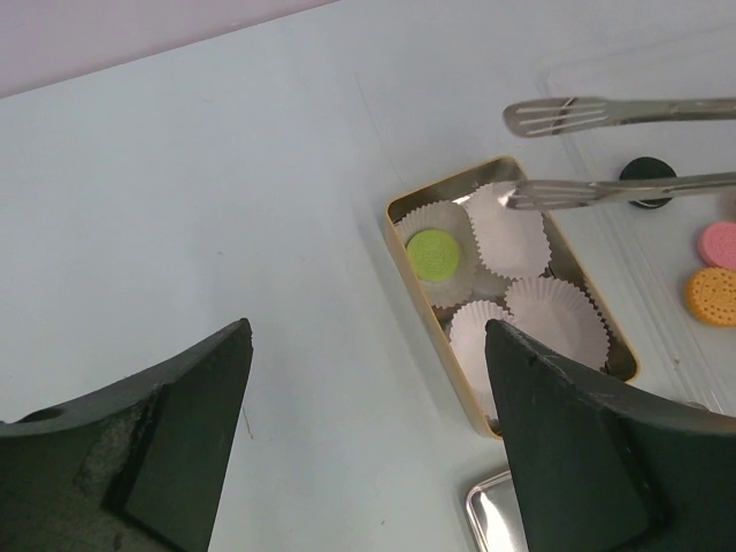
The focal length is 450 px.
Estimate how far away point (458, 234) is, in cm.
36.7
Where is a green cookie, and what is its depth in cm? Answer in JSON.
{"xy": [435, 254], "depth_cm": 36.9}
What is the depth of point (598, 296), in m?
0.32
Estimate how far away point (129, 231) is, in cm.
40.0
